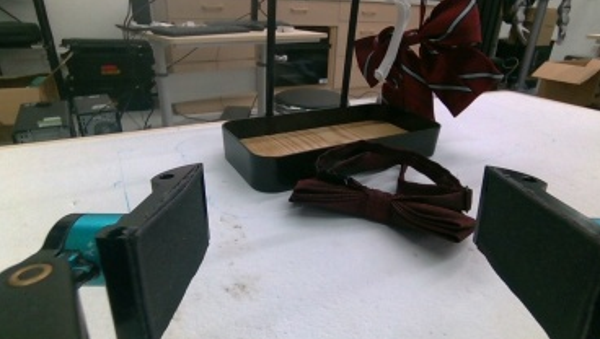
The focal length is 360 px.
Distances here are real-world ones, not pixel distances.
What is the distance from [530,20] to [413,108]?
3.73 meters

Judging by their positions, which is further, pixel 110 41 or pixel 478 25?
pixel 110 41

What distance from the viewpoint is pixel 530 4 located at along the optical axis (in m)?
3.17

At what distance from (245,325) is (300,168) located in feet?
0.45

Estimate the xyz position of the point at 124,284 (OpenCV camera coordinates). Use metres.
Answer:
(-0.028, 0.018, 0.056)

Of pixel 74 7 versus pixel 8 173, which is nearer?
pixel 8 173

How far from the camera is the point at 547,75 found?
1977 mm

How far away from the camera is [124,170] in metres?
0.30

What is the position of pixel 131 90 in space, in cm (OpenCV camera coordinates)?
(-120.2, -56.5, 253.5)

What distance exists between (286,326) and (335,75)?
294.7cm

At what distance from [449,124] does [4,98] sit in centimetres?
234.6

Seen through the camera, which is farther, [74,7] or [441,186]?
[74,7]

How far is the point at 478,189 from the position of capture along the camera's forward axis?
291mm

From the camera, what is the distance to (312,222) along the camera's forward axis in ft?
0.79

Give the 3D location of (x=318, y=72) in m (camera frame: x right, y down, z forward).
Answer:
(0.162, -0.828, 3.014)

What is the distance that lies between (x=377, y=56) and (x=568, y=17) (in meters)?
4.10

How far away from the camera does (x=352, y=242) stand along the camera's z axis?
22.2 centimetres

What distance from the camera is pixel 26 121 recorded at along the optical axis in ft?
4.22

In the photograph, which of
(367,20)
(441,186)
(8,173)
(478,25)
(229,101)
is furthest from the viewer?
(367,20)

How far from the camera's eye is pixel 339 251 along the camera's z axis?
213mm

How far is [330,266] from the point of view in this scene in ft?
0.66

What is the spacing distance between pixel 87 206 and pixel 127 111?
8.726ft

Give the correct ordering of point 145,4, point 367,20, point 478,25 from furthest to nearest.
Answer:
point 367,20
point 145,4
point 478,25
